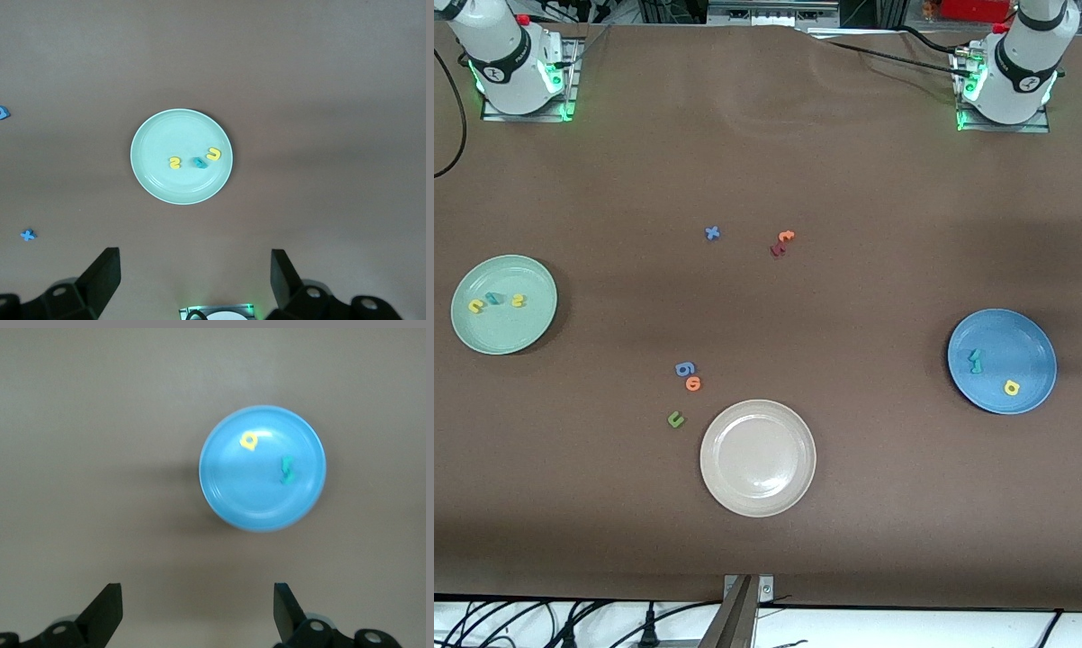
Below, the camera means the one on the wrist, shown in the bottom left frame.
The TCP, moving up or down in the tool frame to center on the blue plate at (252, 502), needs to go two centimetres up.
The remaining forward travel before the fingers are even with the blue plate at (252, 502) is twenty-seven centimetres.
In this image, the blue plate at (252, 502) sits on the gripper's right.
